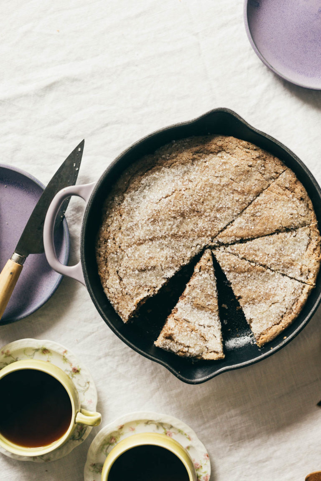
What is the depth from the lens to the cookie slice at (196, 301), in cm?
95.1
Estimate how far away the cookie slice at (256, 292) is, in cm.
94.4
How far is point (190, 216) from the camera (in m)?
0.941
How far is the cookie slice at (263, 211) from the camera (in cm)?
94.0
